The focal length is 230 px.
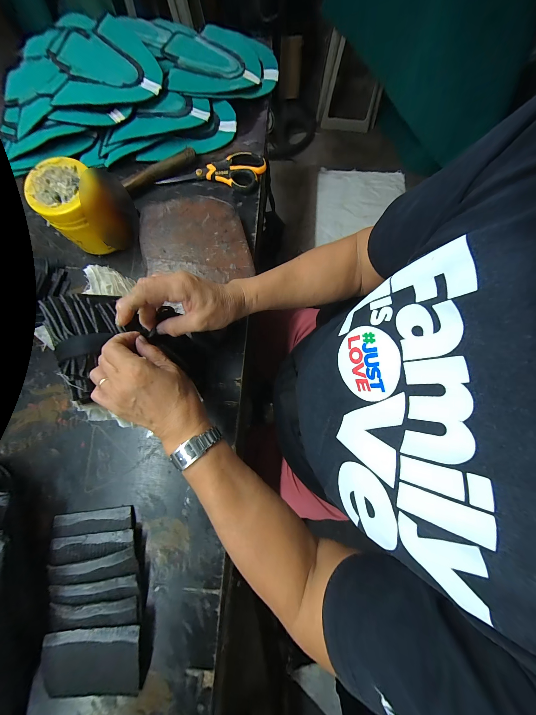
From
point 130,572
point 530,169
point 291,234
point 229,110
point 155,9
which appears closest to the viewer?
point 530,169

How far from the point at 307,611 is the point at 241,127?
732mm

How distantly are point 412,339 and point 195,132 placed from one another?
0.544 m

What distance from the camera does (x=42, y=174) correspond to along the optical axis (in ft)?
1.039

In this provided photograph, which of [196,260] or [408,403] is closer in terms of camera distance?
[408,403]

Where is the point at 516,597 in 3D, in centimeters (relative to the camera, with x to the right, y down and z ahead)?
(12.0, 11.5, 11.1)

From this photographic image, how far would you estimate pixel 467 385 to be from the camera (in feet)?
0.494

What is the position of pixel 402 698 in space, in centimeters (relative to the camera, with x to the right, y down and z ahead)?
(8.3, 21.1, 14.3)

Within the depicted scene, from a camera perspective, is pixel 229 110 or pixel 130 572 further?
pixel 229 110

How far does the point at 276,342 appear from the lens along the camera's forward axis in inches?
19.24

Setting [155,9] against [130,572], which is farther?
[155,9]

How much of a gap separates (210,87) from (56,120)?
0.947ft

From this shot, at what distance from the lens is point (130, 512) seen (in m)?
0.312

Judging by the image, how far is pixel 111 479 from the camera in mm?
325

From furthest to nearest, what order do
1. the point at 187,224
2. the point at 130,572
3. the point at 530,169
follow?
the point at 187,224 > the point at 130,572 > the point at 530,169

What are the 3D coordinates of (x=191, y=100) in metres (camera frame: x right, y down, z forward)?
(-0.148, -0.496, 0.444)

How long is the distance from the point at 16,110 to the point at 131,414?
0.650 meters

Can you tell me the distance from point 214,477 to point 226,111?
646 millimetres

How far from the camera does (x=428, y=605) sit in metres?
0.149

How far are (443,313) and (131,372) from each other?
0.888 ft

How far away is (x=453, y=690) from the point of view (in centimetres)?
12.4

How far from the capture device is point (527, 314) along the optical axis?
0.416ft

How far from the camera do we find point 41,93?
1.373 ft
